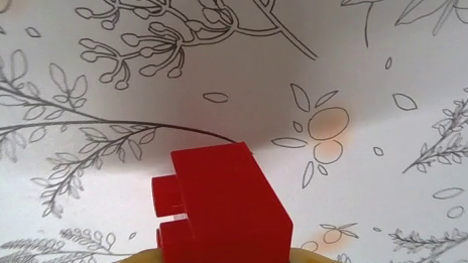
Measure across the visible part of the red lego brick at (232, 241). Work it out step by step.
Real size ≈ 2.6 cm
Opposite edges: (162, 252), (292, 232)
Size in the image = √((292 − 162)² + (252 − 232)²) = 132 px
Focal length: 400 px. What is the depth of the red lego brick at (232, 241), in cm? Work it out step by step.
Depth = focal length × real size ÷ size in the image = 400 × 2.6 ÷ 132 = 7.9 cm
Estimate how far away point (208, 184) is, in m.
0.09
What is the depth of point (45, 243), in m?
0.12
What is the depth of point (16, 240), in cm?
11.9
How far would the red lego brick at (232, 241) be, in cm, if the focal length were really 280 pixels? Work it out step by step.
Depth = focal length × real size ÷ size in the image = 280 × 2.6 ÷ 132 = 5.5 cm
